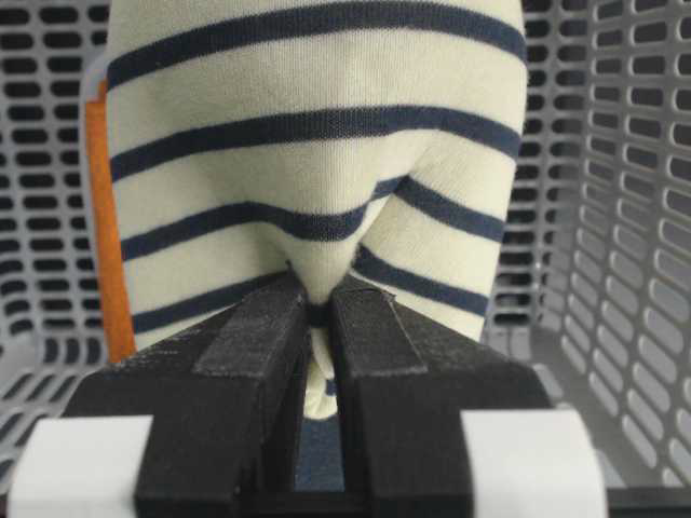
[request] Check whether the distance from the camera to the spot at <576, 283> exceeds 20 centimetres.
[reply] yes
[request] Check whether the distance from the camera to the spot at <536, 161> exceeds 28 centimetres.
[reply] yes
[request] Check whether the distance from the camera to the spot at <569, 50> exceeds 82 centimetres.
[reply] no
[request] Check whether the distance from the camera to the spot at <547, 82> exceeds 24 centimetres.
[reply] yes
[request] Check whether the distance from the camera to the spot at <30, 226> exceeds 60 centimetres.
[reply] no
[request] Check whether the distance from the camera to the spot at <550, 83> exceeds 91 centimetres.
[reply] no
